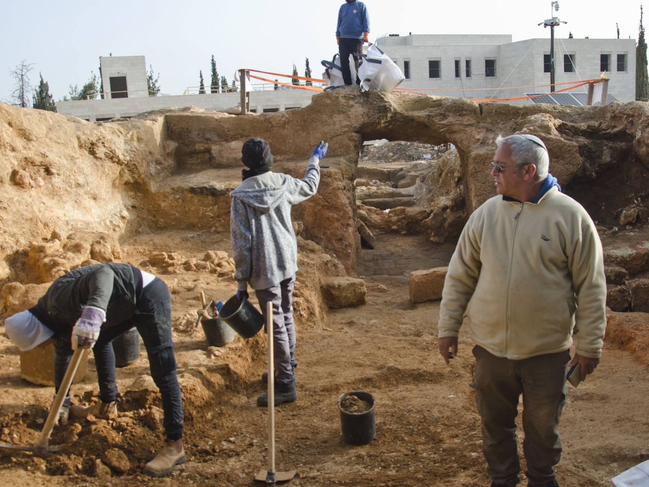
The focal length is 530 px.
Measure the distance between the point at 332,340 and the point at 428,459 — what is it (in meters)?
2.30

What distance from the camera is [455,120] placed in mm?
8525

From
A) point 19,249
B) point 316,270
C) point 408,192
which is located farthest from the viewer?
point 408,192

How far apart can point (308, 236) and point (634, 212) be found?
16.7 feet

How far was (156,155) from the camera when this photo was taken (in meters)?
7.53

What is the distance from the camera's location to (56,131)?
20.0ft

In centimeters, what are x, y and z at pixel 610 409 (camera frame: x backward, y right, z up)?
(-343, 192, -111)

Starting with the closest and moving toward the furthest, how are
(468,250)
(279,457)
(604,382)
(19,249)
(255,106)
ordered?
(468,250) < (279,457) < (604,382) < (19,249) < (255,106)

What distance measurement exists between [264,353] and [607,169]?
6.91 m

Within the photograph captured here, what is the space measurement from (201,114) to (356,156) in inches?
97.3

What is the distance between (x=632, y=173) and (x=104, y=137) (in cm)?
793

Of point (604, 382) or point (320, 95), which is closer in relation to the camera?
point (604, 382)

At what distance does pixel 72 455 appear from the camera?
120 inches

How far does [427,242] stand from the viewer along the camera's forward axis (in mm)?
11086

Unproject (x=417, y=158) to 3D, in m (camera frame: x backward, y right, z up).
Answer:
(-23.06, 4.15, 3.75)

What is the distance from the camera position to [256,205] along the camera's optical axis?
3.54 meters

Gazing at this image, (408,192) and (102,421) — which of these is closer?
(102,421)

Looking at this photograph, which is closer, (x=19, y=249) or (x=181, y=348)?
(x=181, y=348)

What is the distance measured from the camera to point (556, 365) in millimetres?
2193

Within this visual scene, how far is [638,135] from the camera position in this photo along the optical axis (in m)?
8.11

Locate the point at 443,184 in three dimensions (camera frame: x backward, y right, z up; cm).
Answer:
(-1283, 294, 146)

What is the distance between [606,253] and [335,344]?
4.36 meters

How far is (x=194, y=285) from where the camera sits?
17.7 feet
